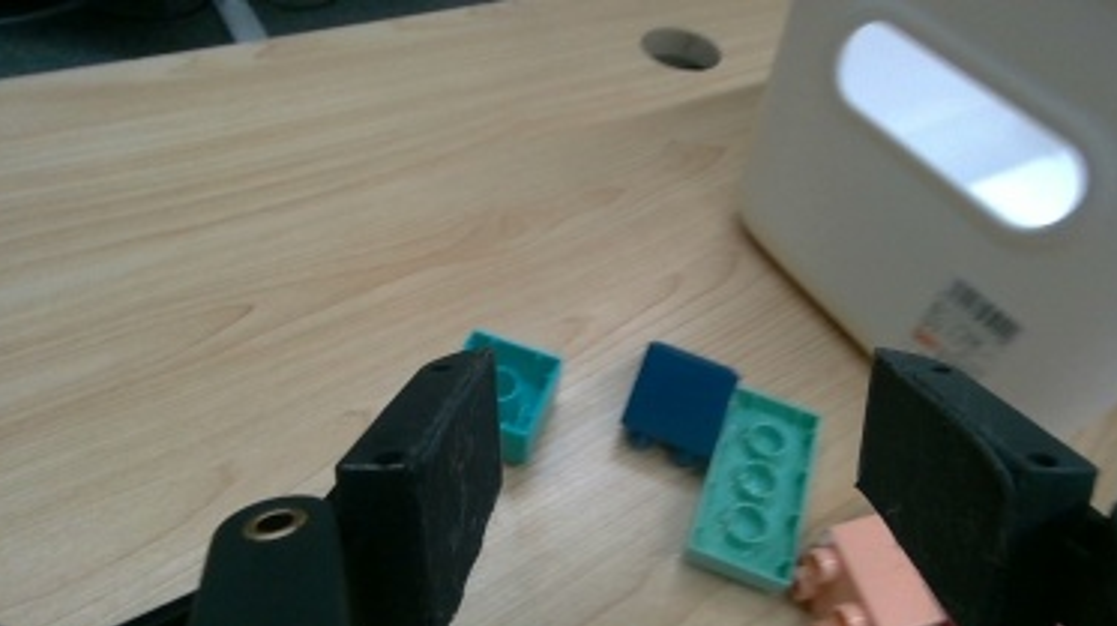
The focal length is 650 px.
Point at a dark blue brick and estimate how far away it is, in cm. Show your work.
Location: (678, 399)
Edge pixels: (662, 446), (696, 354)
Apparent size = √((696 − 662)² + (446 − 354)²) = 98 px
Real size ≈ 3.2 cm
Distance from the camera = focal length × real size ÷ apparent size = 650 × 3.2 ÷ 98 = 21.2 cm
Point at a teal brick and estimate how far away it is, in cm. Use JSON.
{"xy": [516, 393], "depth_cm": 20.4}
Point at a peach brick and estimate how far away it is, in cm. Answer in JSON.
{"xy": [860, 582], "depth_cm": 17.3}
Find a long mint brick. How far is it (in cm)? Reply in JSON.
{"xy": [753, 486], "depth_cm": 21.2}
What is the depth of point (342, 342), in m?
0.231
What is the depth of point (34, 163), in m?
0.260
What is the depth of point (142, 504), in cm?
18.7
